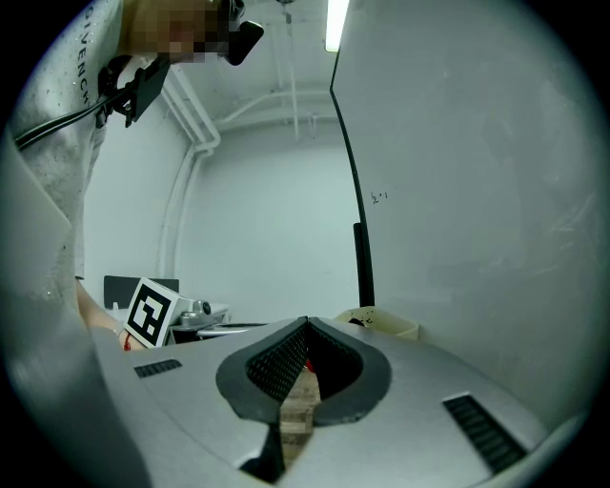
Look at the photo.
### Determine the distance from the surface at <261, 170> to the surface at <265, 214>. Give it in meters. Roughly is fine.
around 0.63 m

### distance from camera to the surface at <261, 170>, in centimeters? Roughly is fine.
around 168 cm

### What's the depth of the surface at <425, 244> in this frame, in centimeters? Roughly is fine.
around 13 cm

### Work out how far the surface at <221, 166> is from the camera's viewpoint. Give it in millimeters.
around 1697 mm

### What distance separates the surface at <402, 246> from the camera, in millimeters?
around 174 mm

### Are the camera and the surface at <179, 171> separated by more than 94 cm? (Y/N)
Y

